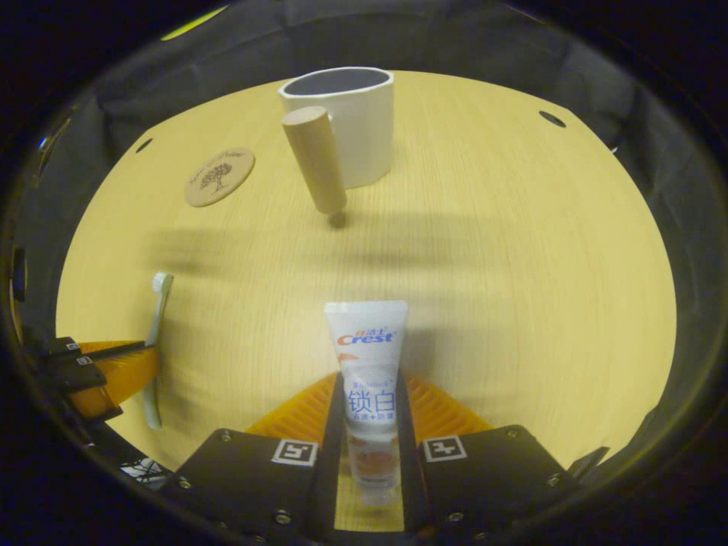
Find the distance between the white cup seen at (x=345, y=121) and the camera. 0.122 m
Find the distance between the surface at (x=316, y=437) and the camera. 0.074 m
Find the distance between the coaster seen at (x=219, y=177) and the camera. 0.205 m
